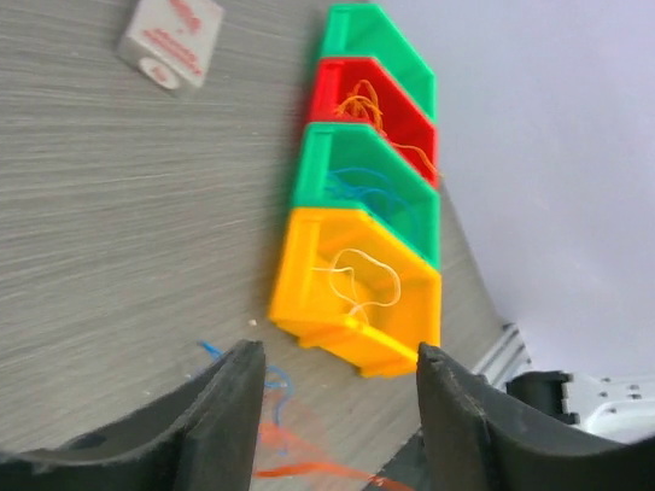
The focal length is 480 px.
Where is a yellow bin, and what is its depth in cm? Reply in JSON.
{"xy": [357, 294], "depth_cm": 53.6}
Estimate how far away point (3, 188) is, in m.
0.296
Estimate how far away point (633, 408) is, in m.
0.489
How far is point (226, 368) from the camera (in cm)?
11.4
